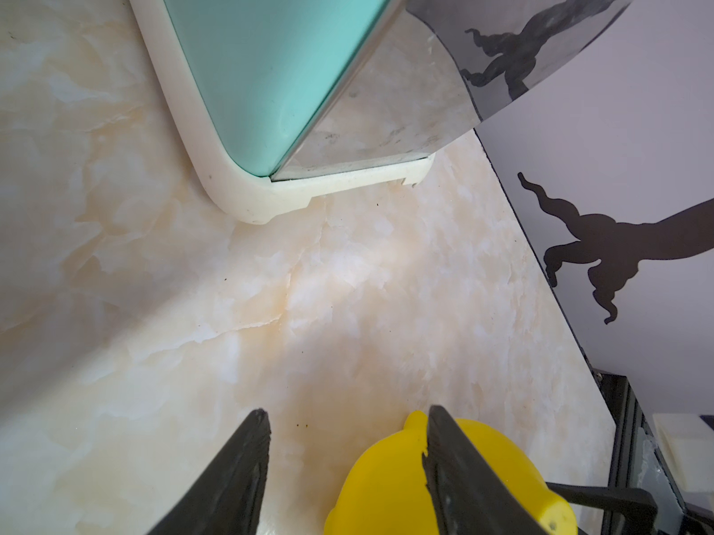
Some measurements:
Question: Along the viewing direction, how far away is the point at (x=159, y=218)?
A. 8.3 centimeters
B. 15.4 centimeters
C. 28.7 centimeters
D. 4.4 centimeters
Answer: B.

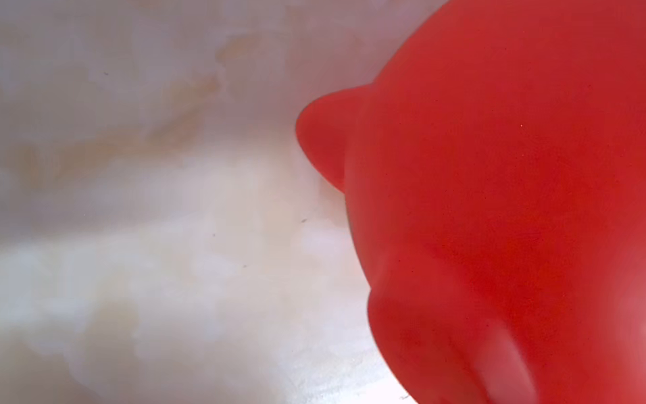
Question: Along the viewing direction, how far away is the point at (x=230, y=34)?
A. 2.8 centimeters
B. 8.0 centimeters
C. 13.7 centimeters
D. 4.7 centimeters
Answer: C.

